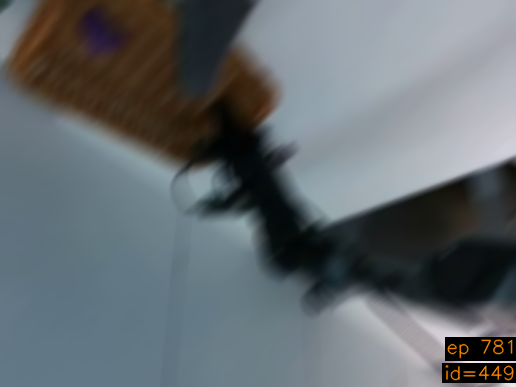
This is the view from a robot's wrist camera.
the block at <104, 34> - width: 3.6 cm.
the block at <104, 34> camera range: 72.0 cm.
